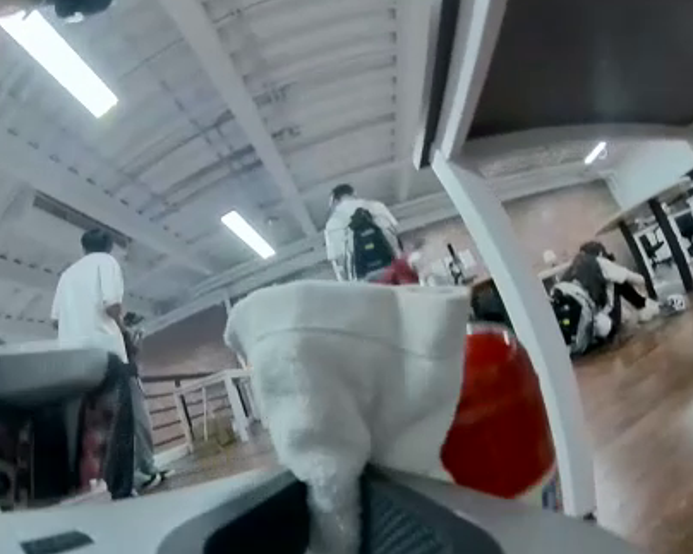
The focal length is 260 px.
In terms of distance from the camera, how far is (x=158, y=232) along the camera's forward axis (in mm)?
3137

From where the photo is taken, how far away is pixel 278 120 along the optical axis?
2.658 meters

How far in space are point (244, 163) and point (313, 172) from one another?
0.955 meters

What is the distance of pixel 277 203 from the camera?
3864 mm

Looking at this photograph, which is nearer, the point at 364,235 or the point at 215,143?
the point at 364,235

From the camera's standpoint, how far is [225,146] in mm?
2678

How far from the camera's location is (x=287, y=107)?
254.6 centimetres

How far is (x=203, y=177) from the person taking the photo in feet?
9.527

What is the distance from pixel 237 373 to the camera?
2.565 m

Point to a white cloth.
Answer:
(345, 385)

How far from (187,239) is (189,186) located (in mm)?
1095

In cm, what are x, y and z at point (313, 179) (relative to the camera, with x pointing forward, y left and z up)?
(370.2, 46.6, 141.0)

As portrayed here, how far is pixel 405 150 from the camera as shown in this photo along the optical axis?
3.341 m

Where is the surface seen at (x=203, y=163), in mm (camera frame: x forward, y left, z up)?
(2732, 1608, 1358)

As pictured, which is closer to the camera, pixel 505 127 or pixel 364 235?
pixel 505 127

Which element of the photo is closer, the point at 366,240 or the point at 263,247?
the point at 366,240

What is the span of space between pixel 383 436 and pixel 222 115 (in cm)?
309.0

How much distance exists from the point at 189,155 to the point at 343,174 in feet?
6.837
